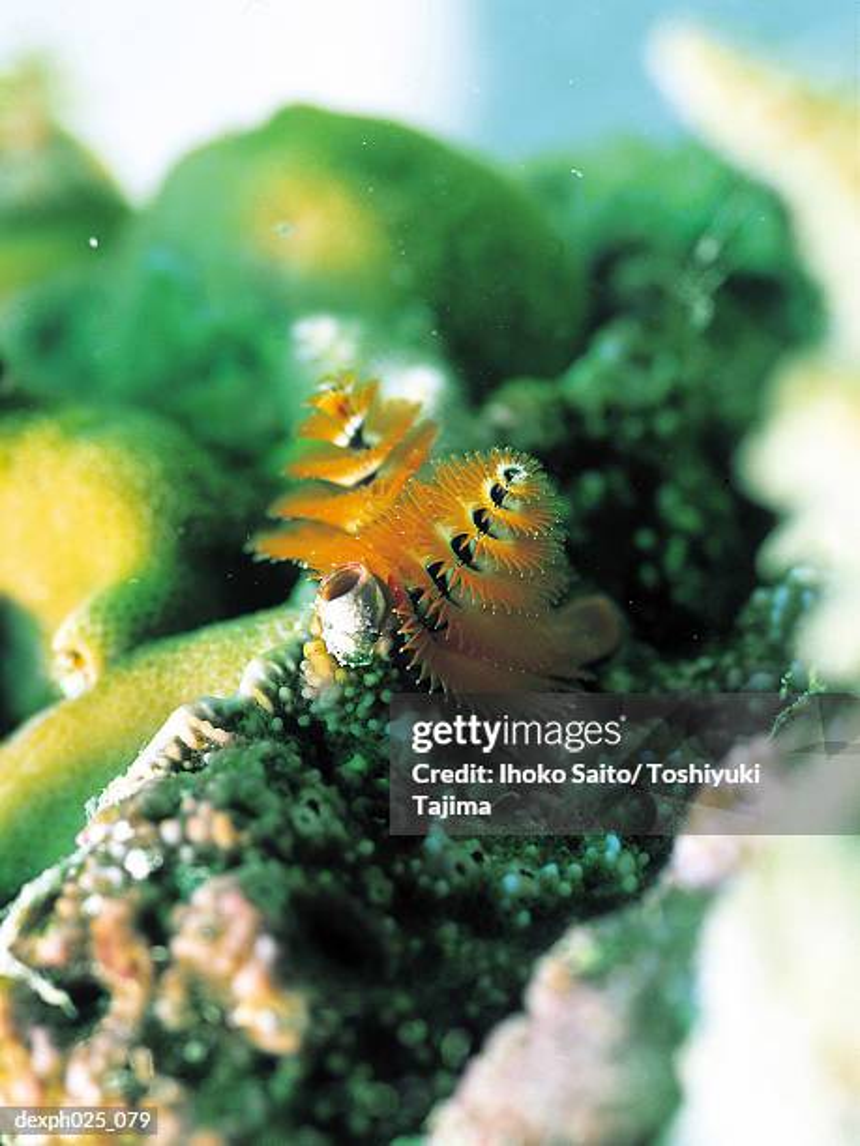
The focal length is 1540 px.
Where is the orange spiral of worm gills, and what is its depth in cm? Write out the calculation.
Pixel: (441, 543)
Opposite edges: (302, 424), (579, 667)
Span in pixels = √((579 - 302)² + (667 - 424)²) = 368 px
Physical span ≈ 1.8 cm
Distance from the camera = focal length · physical span / span in pixels = 1540 · 1.8 / 368 = 7.5 cm
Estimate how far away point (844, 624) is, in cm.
6.0
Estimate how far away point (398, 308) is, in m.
0.103
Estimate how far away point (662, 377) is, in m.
0.095
